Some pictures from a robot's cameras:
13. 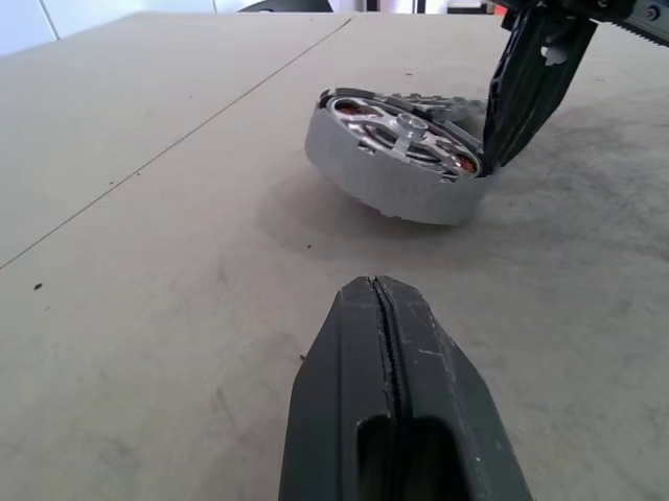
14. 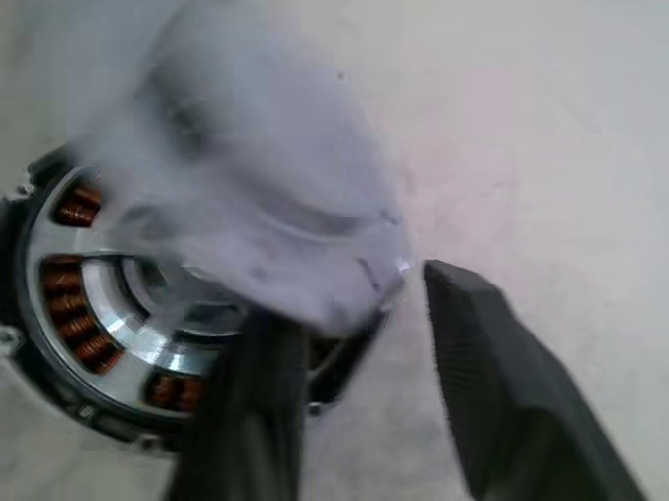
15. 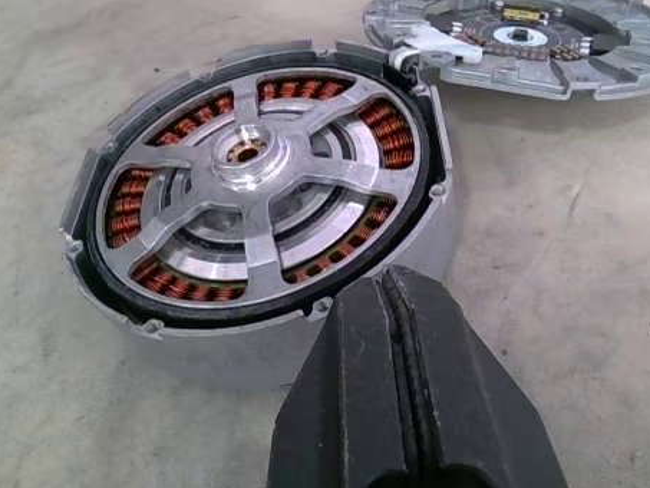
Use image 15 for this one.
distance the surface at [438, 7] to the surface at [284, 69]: 6.1 centimetres
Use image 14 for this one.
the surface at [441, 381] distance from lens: 8.3 centimetres
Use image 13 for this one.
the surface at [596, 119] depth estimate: 27.8 centimetres
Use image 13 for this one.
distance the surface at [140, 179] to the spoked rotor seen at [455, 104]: 20.4 centimetres
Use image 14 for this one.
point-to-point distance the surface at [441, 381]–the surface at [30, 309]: 10.0 centimetres
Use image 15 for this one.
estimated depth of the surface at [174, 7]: 25.7 centimetres
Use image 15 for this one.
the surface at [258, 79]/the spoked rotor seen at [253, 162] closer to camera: the spoked rotor seen at [253, 162]
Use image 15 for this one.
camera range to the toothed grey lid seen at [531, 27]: 17.5 centimetres
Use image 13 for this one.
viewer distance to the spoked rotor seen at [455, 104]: 25.7 centimetres
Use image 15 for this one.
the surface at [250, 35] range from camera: 22.5 centimetres
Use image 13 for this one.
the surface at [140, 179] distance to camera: 25.2 centimetres
